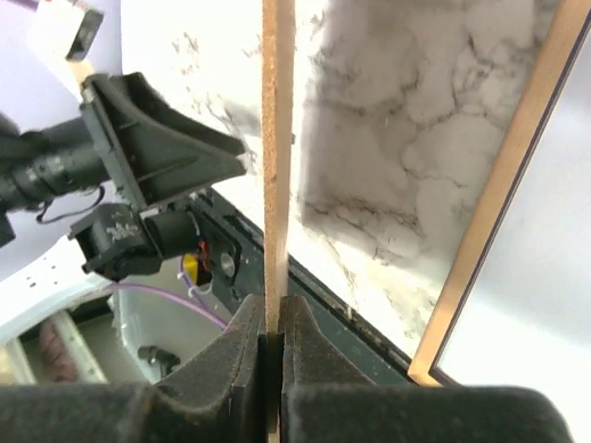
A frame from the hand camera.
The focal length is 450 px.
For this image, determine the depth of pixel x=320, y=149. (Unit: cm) Roughly 40.3 cm.
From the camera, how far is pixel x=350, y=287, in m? Around 0.414 m.
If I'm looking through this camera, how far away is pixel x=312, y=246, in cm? Looks like 44.2 cm.
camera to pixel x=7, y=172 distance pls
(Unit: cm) Its depth is about 34.5 cm.
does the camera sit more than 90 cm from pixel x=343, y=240 no
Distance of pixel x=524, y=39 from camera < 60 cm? yes
